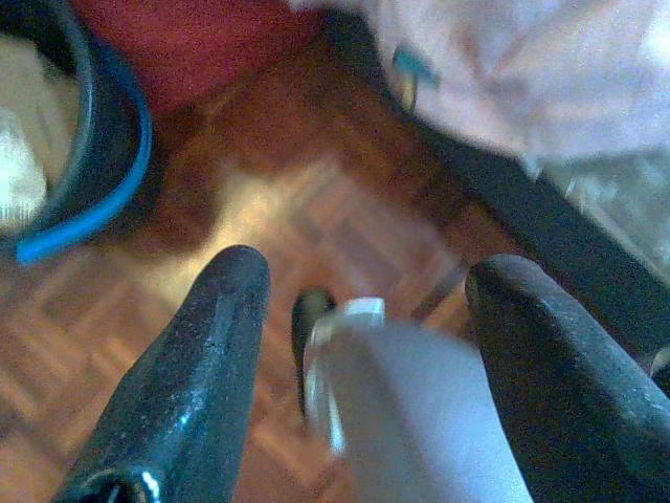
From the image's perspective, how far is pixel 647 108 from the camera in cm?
26.5

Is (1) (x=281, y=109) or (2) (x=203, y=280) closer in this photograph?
(2) (x=203, y=280)

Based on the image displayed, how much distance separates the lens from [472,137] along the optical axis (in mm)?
390

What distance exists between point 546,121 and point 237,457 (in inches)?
13.15

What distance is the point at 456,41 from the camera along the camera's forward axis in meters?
0.318

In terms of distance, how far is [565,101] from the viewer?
0.972 feet

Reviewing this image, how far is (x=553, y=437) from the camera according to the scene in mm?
67

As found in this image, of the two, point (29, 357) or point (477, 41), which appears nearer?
point (477, 41)

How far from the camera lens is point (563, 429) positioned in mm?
64

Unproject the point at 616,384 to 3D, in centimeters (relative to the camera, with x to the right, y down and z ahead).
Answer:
(3.9, 1.9, 5.9)

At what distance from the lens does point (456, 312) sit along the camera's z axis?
655mm

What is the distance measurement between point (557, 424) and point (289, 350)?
23.46 inches

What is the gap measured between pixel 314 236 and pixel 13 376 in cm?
48.8

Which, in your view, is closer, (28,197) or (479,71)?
(479,71)

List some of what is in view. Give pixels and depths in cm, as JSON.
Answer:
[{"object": "parquet floor", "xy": [304, 177], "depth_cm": 64.2}, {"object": "black bin", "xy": [84, 168], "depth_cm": 35.2}]

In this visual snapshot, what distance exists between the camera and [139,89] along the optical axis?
1.528 ft

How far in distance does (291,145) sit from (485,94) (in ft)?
1.158

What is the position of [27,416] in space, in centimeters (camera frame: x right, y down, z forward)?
(-45.2, 24.6, 61.8)
